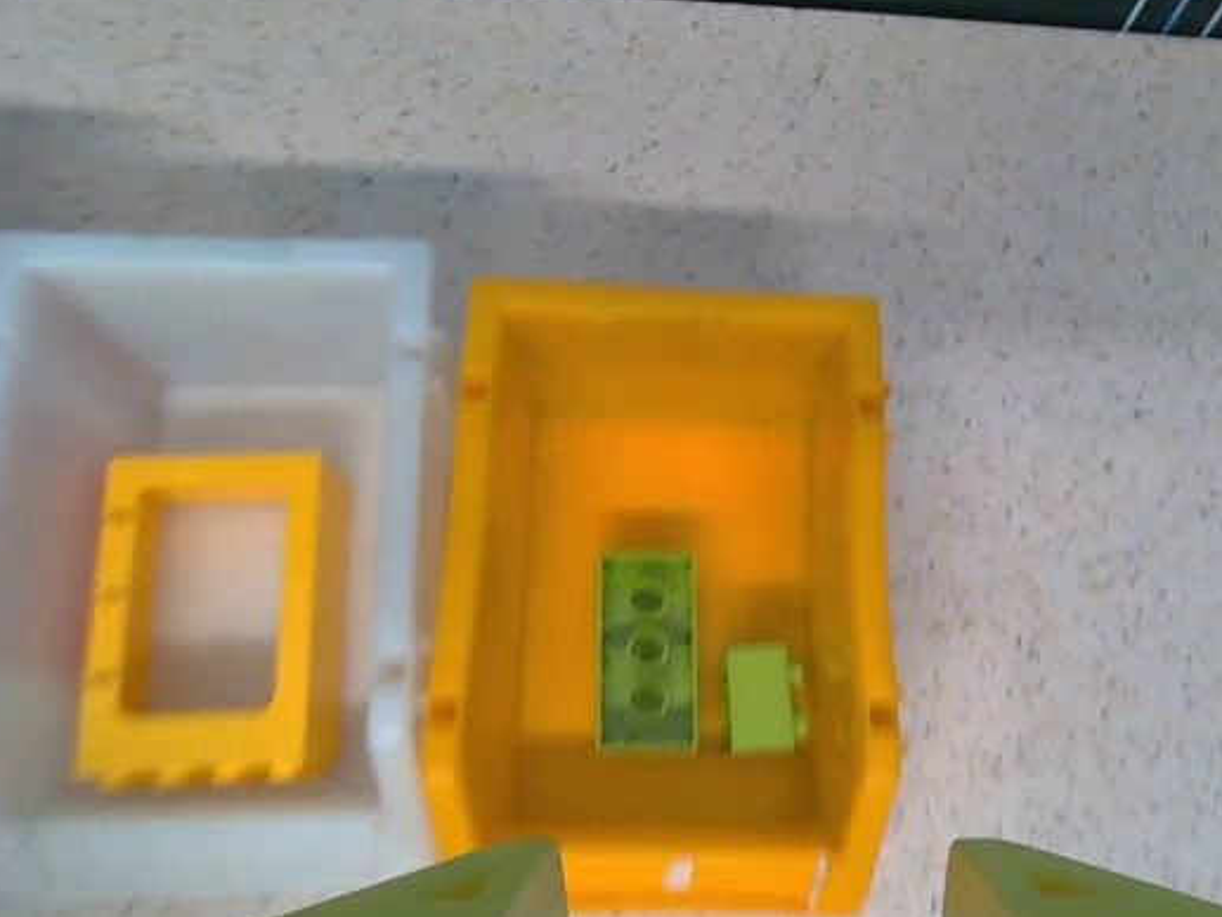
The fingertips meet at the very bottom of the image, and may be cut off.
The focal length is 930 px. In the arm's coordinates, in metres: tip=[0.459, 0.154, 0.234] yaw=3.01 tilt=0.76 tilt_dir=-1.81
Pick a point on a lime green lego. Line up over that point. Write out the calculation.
Lime green lego: pixel (651, 714)
Going straight down, the gripper lands at: (688, 846)
Gap right in the image: about -0.011 m
Gap up in the image: about 0.039 m
Image right, in the arm's axes = (cos(yaw), sin(yaw)) = (cos(3.01), sin(3.01)) = (-0.991, 0.131)
Image up, in the arm's axes = (-sin(yaw), cos(yaw)) = (-0.131, -0.991)
Move = gap right * image right + gap up * image up = -0.011 * (-0.991, 0.131) + 0.039 * (-0.131, -0.991) = (0.006, -0.040) m
New position = tip + move = (0.459, 0.154) + (0.006, -0.040) = (0.465, 0.114) m
Distance to move = sqrt(0.006^2 + (-0.040)^2) = 0.040 m
Already lined up (within 0.02 m)? 0.040 >= 0.02, so no
